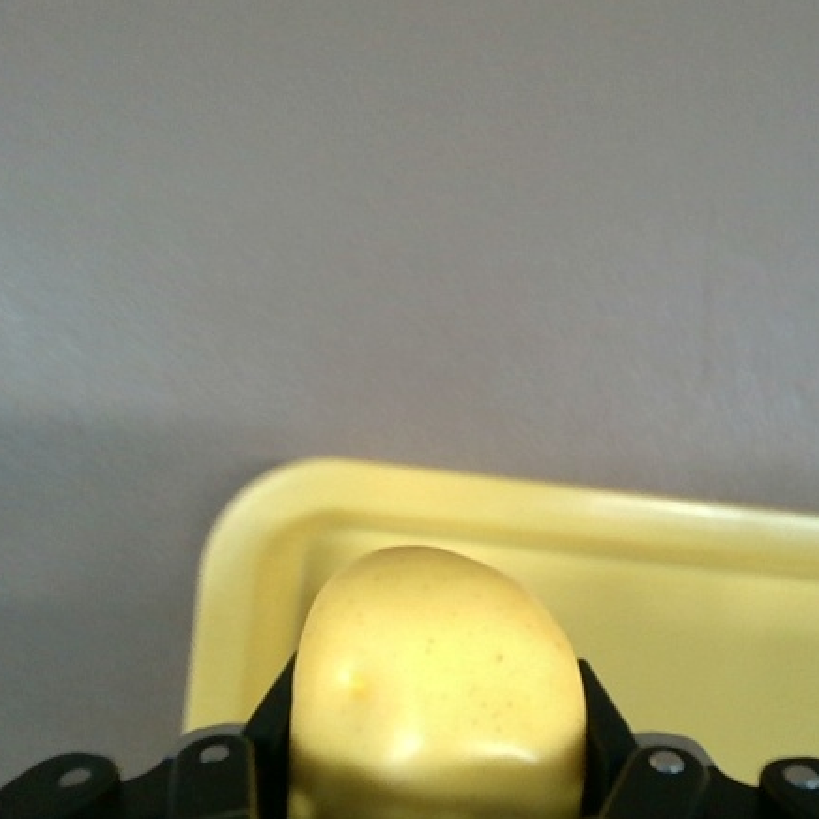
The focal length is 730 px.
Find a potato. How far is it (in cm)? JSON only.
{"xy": [436, 776], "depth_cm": 11.0}
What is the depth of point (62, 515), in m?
0.231
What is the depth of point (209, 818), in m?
0.093
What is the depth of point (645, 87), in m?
0.239
